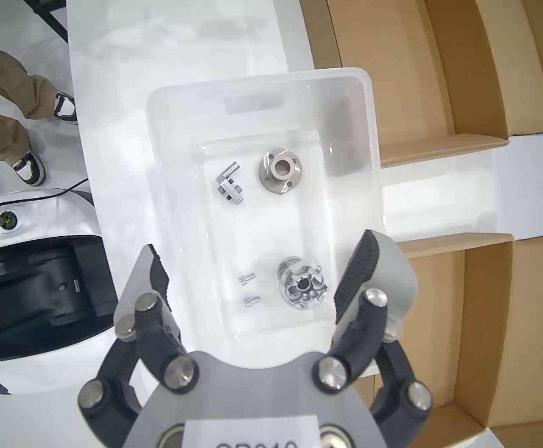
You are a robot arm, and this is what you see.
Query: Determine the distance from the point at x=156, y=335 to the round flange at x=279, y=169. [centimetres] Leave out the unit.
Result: 22.6
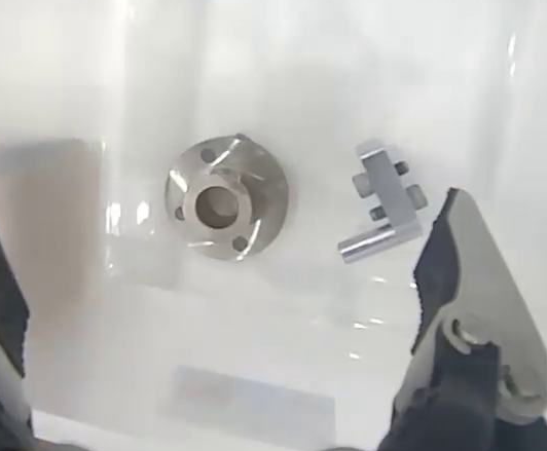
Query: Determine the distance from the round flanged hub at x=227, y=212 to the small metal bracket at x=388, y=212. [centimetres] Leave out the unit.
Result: 6.3
